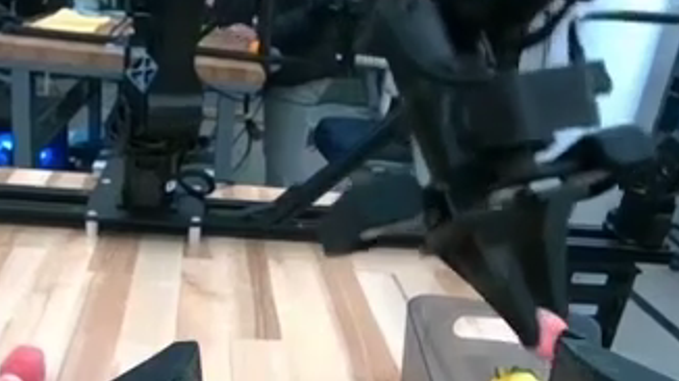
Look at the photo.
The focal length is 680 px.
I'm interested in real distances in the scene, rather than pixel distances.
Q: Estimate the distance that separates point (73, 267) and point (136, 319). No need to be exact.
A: about 11 centimetres
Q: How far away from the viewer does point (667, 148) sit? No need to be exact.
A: about 81 centimetres
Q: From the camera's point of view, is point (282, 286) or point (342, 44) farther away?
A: point (342, 44)
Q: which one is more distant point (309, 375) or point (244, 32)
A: point (244, 32)
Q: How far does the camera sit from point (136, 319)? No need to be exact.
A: about 55 centimetres
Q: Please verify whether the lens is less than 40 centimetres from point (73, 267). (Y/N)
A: N
